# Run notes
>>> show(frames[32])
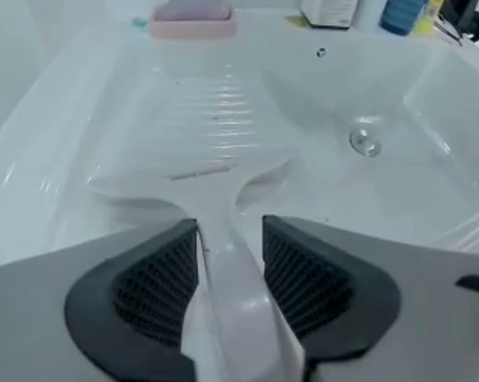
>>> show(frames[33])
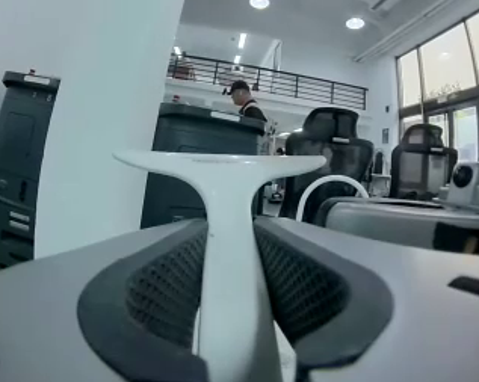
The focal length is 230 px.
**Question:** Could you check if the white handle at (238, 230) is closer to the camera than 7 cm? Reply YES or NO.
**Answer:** NO

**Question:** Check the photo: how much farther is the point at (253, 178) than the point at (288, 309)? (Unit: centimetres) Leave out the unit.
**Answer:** 2.1

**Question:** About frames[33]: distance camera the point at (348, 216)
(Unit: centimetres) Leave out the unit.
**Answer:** 11.7

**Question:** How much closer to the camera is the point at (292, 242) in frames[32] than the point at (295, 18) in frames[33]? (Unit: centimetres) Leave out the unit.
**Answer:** 496.7

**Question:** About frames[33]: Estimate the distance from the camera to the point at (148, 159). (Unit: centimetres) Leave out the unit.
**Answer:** 12.4

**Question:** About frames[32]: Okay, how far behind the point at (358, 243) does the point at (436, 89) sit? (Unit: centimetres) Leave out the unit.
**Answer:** 23.2

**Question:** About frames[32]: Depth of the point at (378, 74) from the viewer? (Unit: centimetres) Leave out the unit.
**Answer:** 32.3

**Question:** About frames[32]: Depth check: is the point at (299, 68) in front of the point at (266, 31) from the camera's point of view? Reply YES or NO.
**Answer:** NO

